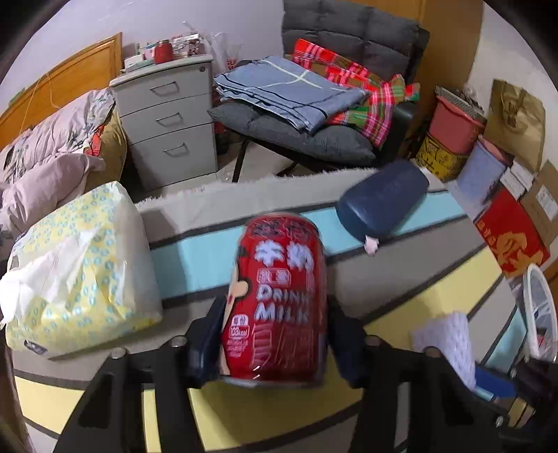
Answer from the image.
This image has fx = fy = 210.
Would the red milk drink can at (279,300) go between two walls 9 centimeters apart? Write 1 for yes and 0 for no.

1

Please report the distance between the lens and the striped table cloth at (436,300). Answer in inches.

5.3 inches

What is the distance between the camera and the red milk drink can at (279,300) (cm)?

8.5 centimeters

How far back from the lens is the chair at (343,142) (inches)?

14.1 inches

